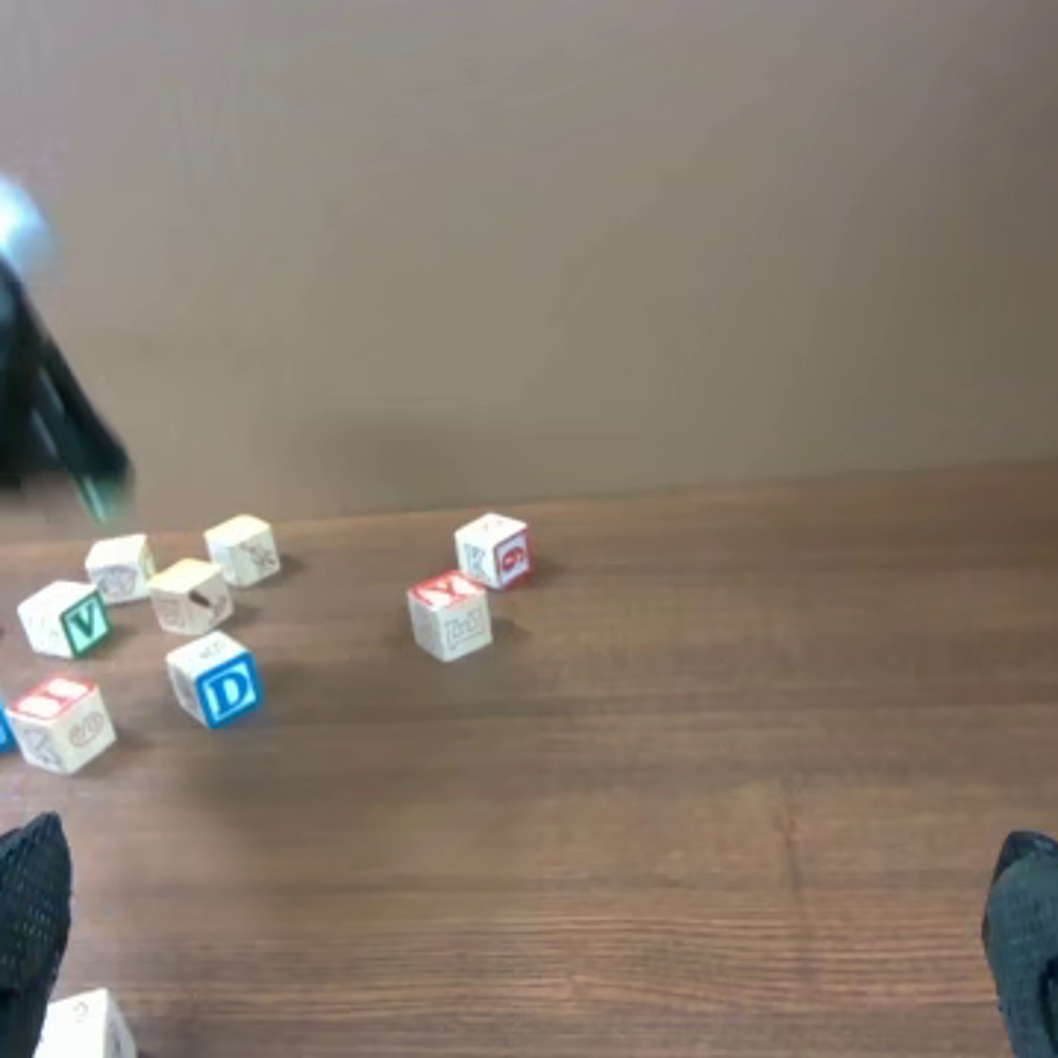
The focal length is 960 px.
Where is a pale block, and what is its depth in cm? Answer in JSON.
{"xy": [451, 612], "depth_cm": 46.4}
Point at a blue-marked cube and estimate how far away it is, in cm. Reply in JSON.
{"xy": [216, 665], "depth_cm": 43.7}
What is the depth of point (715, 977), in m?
0.293
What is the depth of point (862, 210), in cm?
55.0
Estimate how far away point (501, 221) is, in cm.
56.1
